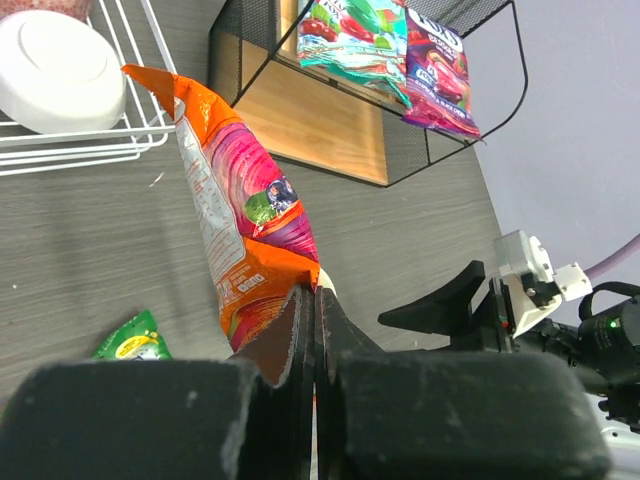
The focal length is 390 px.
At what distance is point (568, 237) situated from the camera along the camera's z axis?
744mm

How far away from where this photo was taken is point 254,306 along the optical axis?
14.8 centimetres

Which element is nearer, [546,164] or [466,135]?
[466,135]

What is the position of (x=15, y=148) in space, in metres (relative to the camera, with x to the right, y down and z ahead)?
(-0.269, -0.083, 0.342)

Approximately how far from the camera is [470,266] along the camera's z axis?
0.36 m

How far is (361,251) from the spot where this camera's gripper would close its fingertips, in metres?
0.42

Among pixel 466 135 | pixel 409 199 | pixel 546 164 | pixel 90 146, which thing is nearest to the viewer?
pixel 90 146

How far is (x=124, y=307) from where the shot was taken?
36.5cm

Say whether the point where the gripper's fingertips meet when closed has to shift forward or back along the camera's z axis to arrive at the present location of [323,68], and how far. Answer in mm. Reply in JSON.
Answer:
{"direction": "forward", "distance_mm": 200}

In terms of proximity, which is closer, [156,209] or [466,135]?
[156,209]

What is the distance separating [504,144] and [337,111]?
1.386 ft

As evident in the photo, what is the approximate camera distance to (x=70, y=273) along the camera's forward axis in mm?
345

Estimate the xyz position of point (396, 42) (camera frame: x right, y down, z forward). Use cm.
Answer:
(7.6, -20.2, 39.5)

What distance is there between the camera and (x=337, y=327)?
9.6cm

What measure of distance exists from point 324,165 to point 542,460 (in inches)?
20.65

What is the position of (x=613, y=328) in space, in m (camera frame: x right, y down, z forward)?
(0.216, 0.064, 0.287)

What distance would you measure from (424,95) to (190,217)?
0.28 metres

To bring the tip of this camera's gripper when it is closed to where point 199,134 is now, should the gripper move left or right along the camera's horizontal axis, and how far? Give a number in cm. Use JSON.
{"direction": "left", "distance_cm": 4.3}

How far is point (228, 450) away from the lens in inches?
1.16

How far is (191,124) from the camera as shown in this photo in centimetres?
15.1

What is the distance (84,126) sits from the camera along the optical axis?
1.113ft

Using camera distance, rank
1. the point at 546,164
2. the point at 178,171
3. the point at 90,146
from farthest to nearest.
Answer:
1. the point at 546,164
2. the point at 178,171
3. the point at 90,146

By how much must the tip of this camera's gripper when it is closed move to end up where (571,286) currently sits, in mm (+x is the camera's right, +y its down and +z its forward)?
(178, 13, 121)

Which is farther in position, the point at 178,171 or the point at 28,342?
the point at 178,171

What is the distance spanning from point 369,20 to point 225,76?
6.44 inches

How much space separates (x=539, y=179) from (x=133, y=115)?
72.2 cm

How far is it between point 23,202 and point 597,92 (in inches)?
33.28
